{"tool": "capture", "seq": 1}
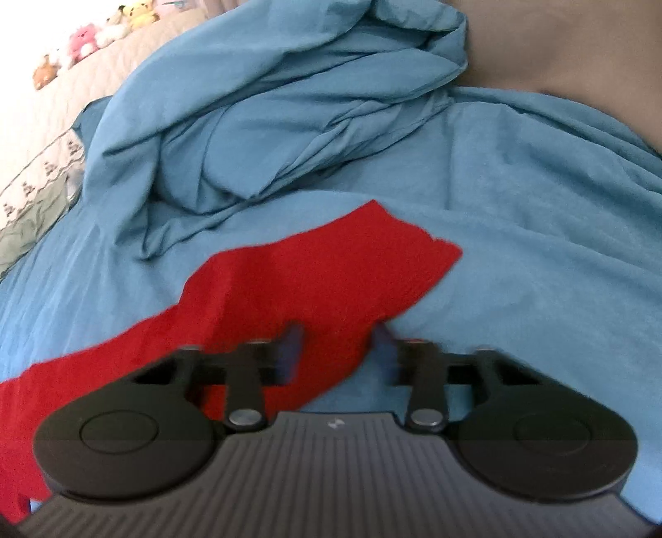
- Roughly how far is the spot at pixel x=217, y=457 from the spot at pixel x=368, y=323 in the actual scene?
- Looks like 9.5 cm.
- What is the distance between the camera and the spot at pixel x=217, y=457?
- I'd estimate 4.5 cm.
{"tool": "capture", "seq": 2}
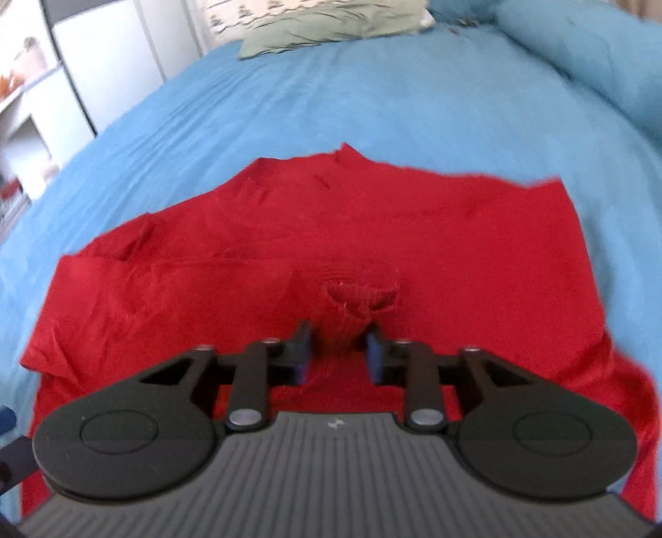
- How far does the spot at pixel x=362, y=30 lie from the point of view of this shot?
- The spot at pixel x=362, y=30 sits about 69.8 cm away.
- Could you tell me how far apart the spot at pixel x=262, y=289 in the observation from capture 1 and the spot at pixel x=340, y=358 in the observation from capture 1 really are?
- Roughly 5.4 cm.
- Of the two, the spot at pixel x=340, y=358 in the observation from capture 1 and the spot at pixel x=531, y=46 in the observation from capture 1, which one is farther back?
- Probably the spot at pixel x=531, y=46 in the observation from capture 1.
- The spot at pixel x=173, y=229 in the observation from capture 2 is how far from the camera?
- 24.3 cm.
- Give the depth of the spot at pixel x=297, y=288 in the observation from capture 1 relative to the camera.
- It's about 15.1 cm away.
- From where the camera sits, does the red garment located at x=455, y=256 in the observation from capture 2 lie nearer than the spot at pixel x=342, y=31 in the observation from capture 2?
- yep
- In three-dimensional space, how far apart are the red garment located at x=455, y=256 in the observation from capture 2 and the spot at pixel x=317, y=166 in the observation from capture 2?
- I get 15.3 cm.
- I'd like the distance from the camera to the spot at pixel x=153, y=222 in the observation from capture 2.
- The depth is 25.6 cm.
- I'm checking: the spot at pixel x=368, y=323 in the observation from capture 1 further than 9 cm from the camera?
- yep
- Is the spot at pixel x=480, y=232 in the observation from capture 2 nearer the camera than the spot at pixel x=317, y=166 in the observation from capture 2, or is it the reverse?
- The spot at pixel x=480, y=232 in the observation from capture 2 sits closer.
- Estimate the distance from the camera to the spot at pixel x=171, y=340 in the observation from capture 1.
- Estimated at 14.1 cm.
